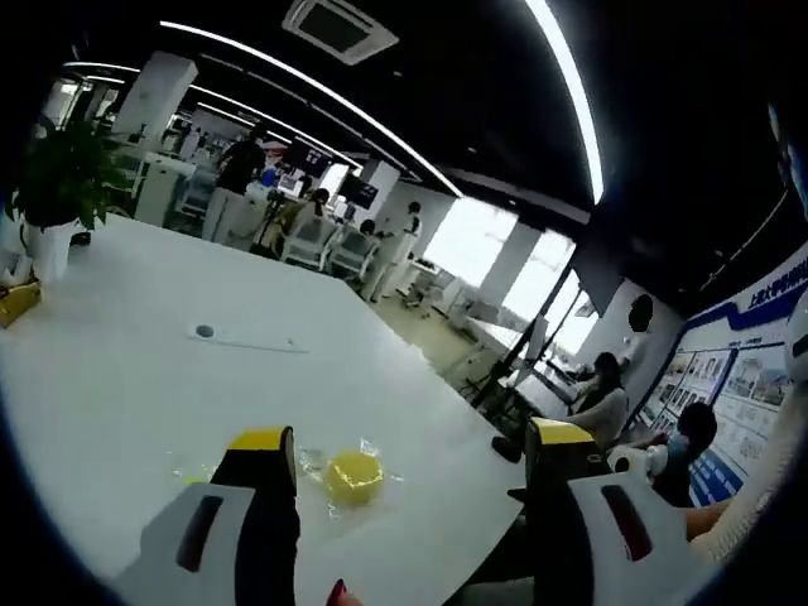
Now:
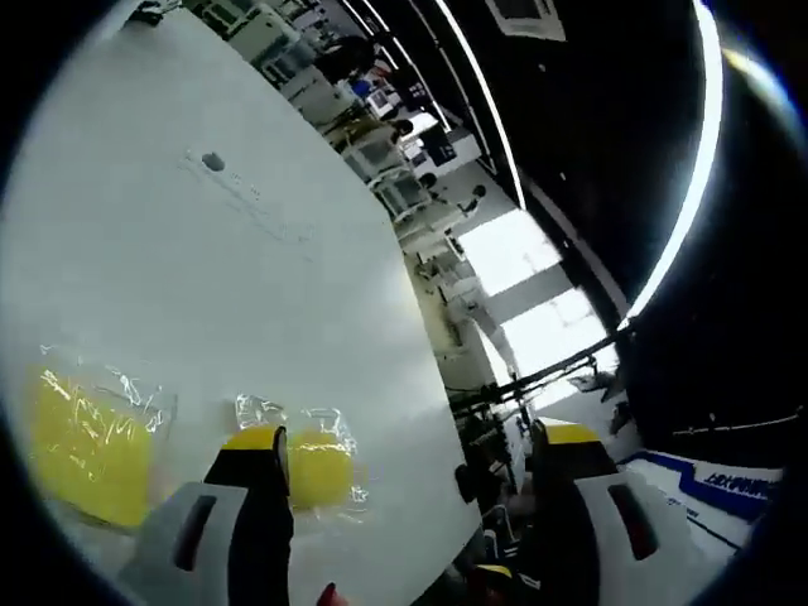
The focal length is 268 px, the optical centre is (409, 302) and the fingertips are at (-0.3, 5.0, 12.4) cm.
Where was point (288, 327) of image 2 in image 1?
[311, 406]
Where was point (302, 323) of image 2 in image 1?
[319, 399]
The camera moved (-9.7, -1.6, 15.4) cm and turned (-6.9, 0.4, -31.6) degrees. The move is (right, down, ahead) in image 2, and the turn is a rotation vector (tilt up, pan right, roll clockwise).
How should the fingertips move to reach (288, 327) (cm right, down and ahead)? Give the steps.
Match in image 1: (311, 406)
Lens distortion: too large to triangulate
Estimated depth ≈ 30.4 cm
Right of the camera ≈ -14.8 cm
Down from the camera ≈ 3.0 cm
Offset = (right, down, depth) − fingertips = (-14.8, 3.0, 30.4) − (-0.3, 5.0, 12.4) = (-14.5, -2.0, 18.0) cm
If I closed now, would that point be between the fingertips? no
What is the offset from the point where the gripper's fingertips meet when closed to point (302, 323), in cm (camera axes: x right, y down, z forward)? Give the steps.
Match in image 1: (319, 399)
Lens distortion: too large to triangulate
Estimated depth ≈ 33.2 cm
Right of the camera ≈ -14.1 cm
Down from the camera ≈ 2.8 cm
Offset = (right, down, depth) − fingertips = (-14.1, 2.8, 33.2) − (-0.3, 5.0, 12.4) = (-13.8, -2.2, 20.8) cm
If I closed now, would that point be between the fingertips? no
